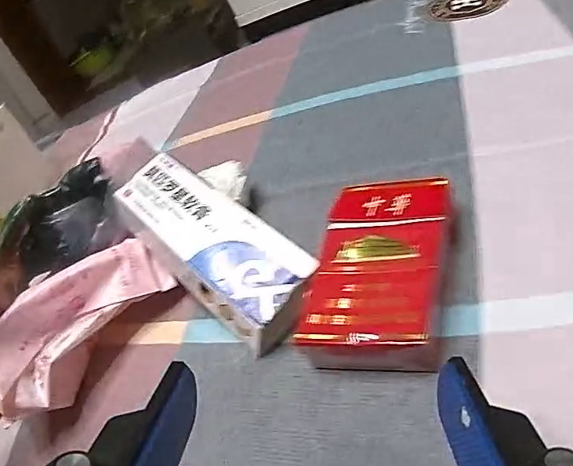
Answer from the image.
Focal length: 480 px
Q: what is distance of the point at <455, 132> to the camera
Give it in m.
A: About 0.28 m
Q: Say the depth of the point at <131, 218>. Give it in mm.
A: About 277 mm
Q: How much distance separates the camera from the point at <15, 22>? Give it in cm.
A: About 244 cm
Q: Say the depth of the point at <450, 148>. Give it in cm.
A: About 27 cm
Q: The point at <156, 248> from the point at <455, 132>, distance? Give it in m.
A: About 0.19 m
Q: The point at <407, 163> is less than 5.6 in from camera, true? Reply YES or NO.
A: NO
